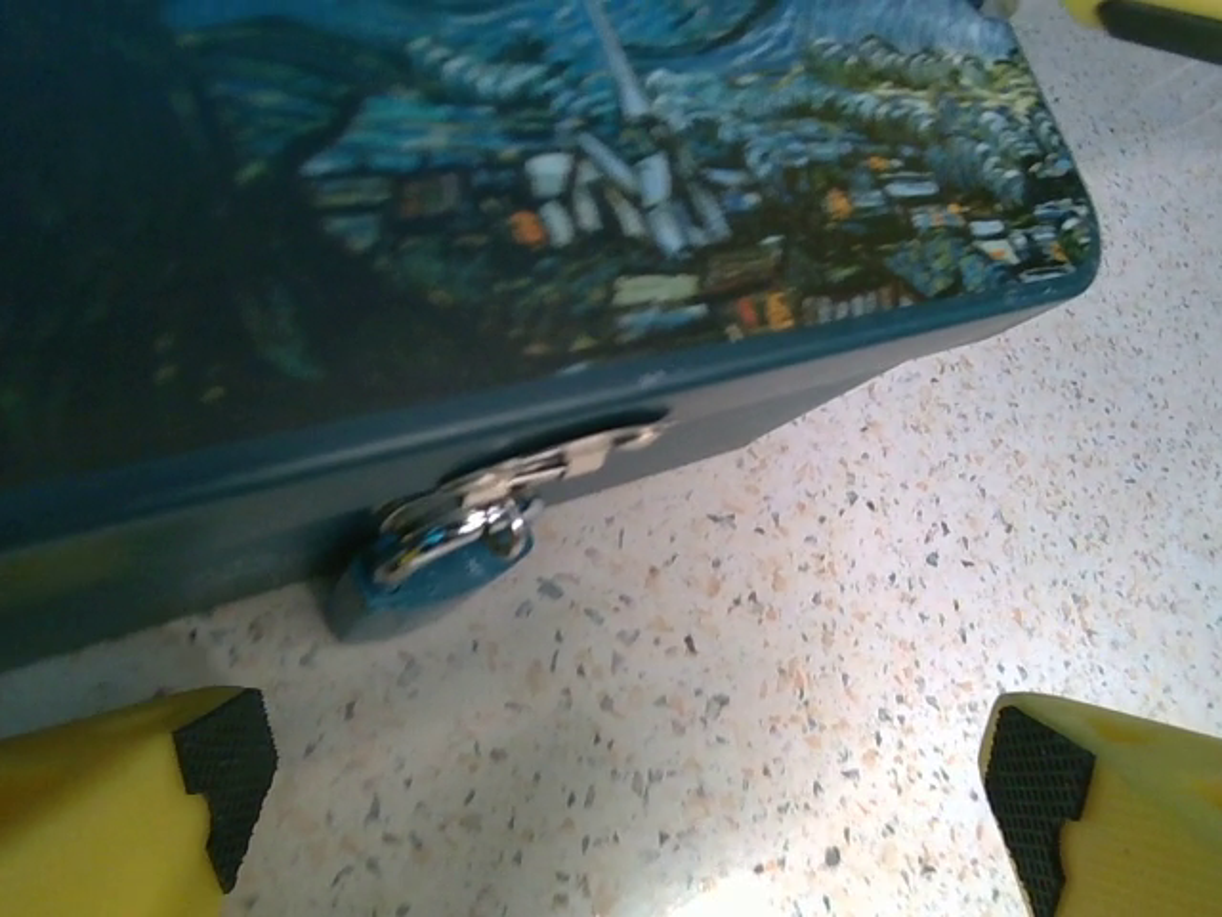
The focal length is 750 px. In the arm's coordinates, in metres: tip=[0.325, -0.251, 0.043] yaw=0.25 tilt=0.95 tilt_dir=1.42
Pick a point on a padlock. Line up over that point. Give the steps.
Padlock: pixel (430, 568)
Spot straight below the gripper: (527, 733)
Offset right in the image ≈ -0.025 m
Offset up in the image ≈ 0.019 m
Image right, in the arm's axes = (cos(yaw), sin(yaw)) = (cos(0.25), sin(0.25)) = (0.969, 0.247)
Image up, in the arm's axes = (-sin(yaw), cos(yaw)) = (-0.247, 0.969)
Move = offset right × image right + offset up × image up = -0.025 × (0.969, 0.247) + 0.019 × (-0.247, 0.969) = (-0.029, 0.012) m
New position = tip + move = (0.325, -0.251) + (-0.029, 0.012) = (0.296, -0.239) m
Distance to move = √((-0.029)² + 0.012²) = 0.031 m
Lined up already (within 0.02 m)? 0.031 ≥ 0.02, so no
